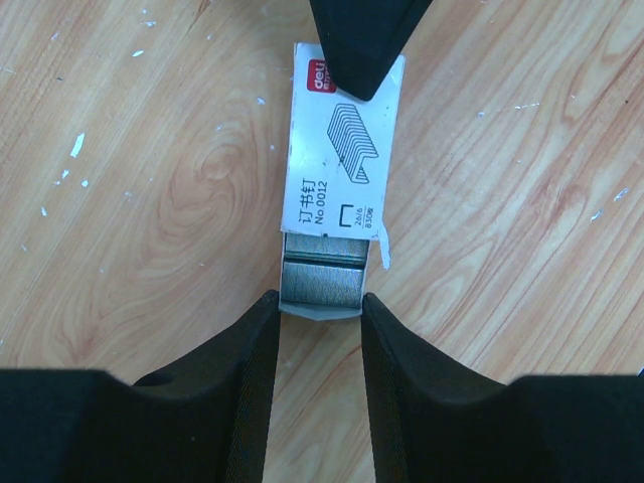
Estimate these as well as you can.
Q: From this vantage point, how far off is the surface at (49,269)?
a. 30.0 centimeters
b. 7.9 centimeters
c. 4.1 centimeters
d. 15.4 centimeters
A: d.
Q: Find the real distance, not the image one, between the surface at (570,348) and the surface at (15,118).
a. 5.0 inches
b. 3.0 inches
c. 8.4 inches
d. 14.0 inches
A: c.
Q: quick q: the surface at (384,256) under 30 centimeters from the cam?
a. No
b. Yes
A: b.
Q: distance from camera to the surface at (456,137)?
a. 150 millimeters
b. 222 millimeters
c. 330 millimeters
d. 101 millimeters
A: a.
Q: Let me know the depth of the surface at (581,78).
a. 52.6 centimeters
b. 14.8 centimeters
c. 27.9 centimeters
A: b.
